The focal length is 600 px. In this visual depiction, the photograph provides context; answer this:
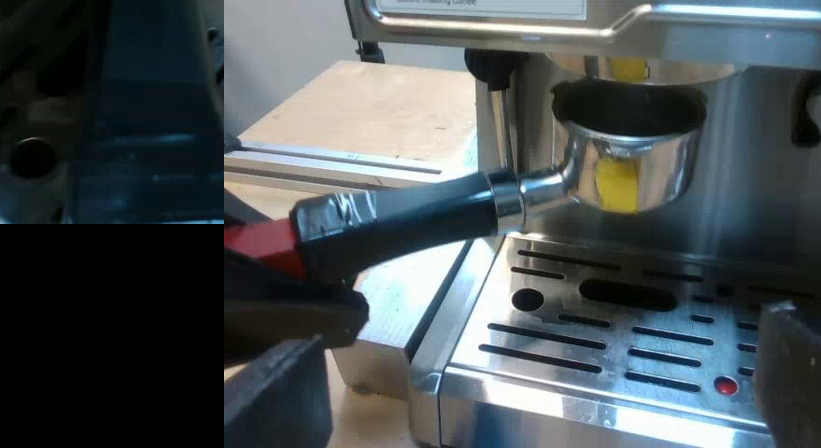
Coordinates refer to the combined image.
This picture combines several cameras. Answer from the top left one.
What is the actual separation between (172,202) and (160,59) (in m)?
0.028

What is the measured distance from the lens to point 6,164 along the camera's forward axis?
9.20 inches

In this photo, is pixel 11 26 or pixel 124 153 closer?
pixel 124 153

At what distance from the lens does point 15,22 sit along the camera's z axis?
288 mm

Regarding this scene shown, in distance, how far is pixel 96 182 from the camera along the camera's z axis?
0.084 metres

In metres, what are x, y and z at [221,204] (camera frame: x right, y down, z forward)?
(0.015, 0.013, 0.082)

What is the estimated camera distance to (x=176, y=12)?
0.352 ft

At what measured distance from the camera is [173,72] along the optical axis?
0.098 meters

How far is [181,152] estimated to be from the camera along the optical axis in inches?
3.45

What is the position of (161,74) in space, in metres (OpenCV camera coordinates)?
(0.008, -0.006, 0.098)

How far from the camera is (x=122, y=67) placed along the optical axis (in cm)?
9.9

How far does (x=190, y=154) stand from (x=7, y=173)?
0.502 feet

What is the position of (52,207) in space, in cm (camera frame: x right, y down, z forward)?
(-2.2, 3.5, 21.9)

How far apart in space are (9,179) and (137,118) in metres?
0.146

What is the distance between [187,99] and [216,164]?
0.041ft

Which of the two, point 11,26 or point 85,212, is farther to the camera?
point 11,26

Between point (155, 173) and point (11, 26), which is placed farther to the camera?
point (11, 26)

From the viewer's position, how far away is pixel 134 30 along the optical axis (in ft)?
0.343

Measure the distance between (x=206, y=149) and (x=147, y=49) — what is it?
0.87 inches

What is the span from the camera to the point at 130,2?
4.31 inches

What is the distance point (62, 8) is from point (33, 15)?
0.046 ft
